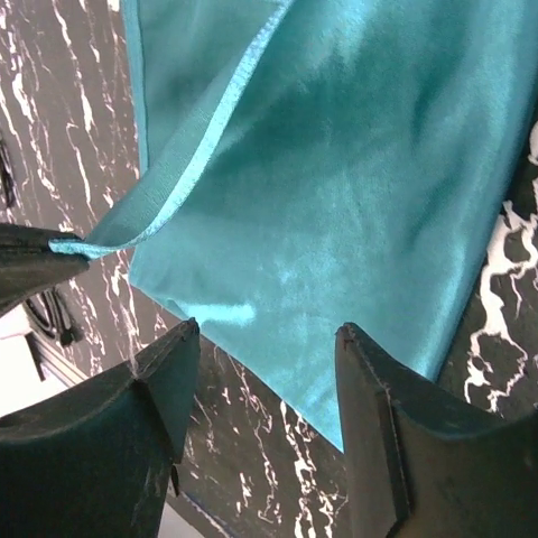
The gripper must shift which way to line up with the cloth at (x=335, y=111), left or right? right
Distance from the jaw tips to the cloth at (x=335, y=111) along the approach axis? around 4.2 in
